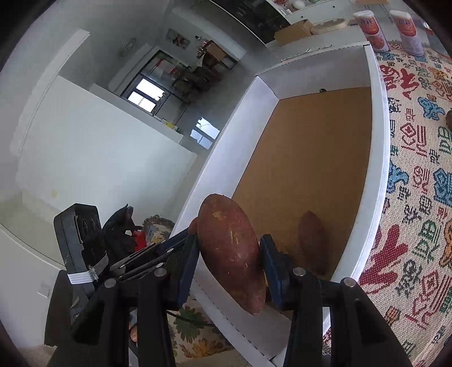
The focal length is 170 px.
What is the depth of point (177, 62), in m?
4.048
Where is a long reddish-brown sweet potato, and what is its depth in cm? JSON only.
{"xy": [230, 251], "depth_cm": 10.0}
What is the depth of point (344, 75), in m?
0.231
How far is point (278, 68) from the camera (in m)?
0.320
